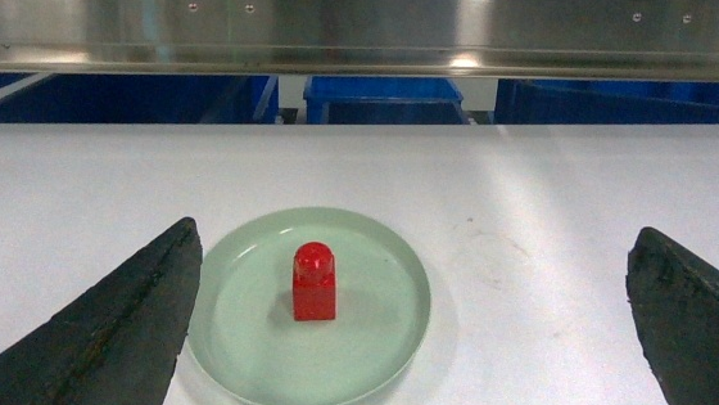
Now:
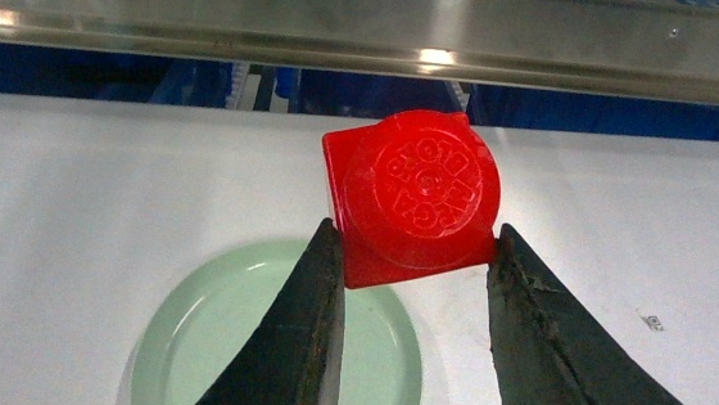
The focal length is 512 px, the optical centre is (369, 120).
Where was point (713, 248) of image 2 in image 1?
[708, 206]
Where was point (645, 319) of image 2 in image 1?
hidden
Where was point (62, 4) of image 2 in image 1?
[124, 37]
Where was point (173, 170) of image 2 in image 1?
[215, 169]
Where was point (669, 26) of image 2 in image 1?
[631, 11]
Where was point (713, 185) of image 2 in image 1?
[707, 158]
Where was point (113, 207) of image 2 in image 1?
[166, 198]
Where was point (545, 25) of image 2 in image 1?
[520, 19]
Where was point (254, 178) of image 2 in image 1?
[284, 171]
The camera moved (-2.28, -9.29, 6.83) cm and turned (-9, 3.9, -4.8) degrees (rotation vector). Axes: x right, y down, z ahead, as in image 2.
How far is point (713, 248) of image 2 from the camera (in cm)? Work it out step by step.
Match in image 1: (708, 206)
Lens distortion: small
Without the rotation = (708, 206) rotated by (9, -3.9, 4.8) degrees = (650, 148)
Shift in y = 148 − 248 = -100 px
Pixels from centre = 148 − 120 = 28 px
Depth = (focal length × move down − pixels from centre × move ahead) ÷ shift = (512 × (-9.29) − 28 × 6.83) ÷ (-100) = (-4756.48 − 191.24) ÷ (-100) = -4947.72 ÷ (-100) = 49.5 cm
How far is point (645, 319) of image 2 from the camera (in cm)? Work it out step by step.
Match in image 1: hidden, so can't triangulate
Depth by eye ≈ 42.0 cm
